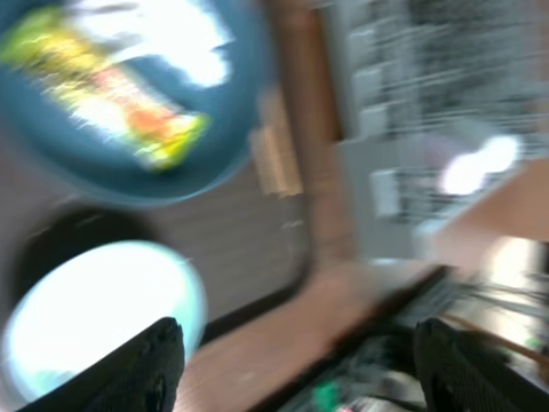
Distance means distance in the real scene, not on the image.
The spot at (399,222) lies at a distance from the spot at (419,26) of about 28.5 cm.
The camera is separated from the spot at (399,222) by 42.0 cm.
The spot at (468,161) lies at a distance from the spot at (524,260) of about 311.0 cm.
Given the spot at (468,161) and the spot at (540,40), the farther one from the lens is the spot at (540,40).
